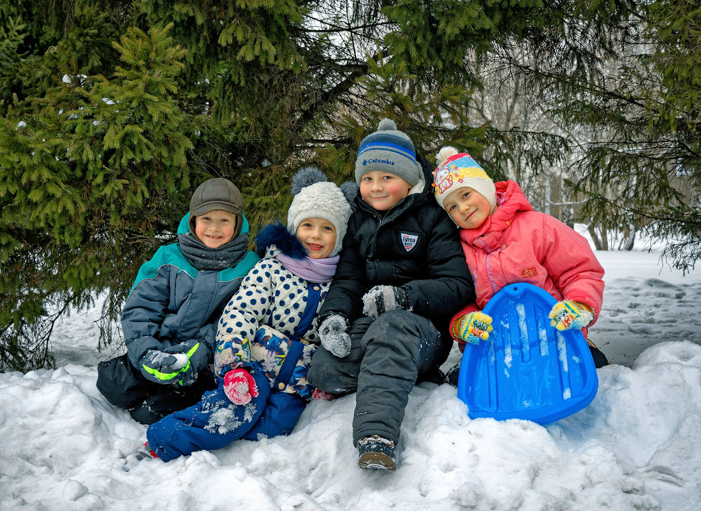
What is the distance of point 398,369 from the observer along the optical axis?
2309 millimetres

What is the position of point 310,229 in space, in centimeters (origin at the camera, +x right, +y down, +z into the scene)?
(-25, -16, 298)

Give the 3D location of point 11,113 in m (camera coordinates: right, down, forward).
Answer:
(-2.47, -1.04, 3.42)

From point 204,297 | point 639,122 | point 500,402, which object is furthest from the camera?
point 639,122

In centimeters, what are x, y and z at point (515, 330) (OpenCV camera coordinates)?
(94, 43, 268)

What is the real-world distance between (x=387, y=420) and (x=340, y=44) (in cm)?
406

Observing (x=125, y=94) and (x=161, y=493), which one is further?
(x=125, y=94)

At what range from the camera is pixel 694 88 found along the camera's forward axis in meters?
2.96

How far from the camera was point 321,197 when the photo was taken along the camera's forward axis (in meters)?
2.96

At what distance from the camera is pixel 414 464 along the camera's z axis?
2105 mm

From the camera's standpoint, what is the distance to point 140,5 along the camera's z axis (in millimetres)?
3654

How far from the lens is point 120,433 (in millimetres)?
2680

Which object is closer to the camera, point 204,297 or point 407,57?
point 204,297

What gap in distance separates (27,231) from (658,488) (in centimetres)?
444

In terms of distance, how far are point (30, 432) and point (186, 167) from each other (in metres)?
2.05

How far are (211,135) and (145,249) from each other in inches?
47.0

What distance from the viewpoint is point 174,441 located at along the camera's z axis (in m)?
2.36

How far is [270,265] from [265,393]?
0.78m

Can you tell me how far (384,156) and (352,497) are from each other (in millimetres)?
1926

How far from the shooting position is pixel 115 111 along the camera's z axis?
10.6 ft

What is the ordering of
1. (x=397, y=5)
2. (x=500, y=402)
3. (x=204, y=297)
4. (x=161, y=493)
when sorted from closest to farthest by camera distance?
(x=161, y=493), (x=500, y=402), (x=204, y=297), (x=397, y=5)

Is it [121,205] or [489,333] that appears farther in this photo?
[121,205]

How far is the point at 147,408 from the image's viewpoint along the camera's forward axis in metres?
2.85
